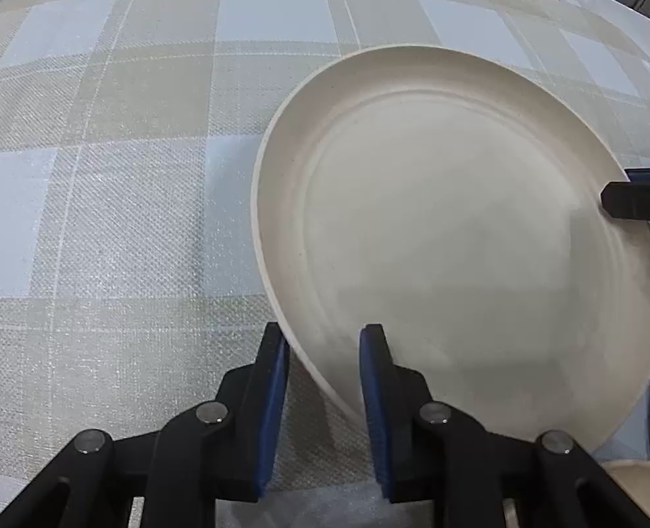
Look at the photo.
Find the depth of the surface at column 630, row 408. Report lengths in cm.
About 13.0 cm.

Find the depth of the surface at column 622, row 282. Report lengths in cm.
About 17.1 cm.

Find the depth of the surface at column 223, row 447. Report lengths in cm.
About 7.2 cm.

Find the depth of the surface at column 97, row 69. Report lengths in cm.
About 22.5 cm.

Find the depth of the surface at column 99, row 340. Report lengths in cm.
About 16.2 cm.

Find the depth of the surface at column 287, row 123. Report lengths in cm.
About 16.3 cm.

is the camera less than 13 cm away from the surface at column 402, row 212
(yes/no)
No.

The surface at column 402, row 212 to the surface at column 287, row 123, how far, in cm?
About 6.4 cm.

